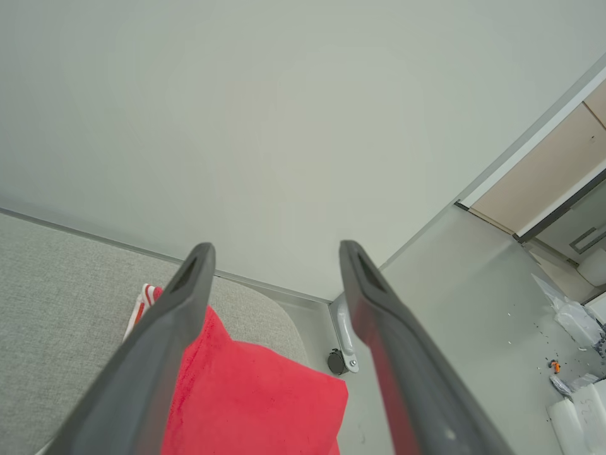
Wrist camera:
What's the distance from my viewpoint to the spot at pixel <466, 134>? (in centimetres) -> 62.5
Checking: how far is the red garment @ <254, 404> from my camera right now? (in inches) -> 8.7
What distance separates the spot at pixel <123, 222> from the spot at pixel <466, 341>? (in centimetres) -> 153.6
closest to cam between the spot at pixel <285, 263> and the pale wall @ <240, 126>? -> pale wall @ <240, 126>
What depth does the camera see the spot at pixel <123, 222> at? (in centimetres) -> 60.8
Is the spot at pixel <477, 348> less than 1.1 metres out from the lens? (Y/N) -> N
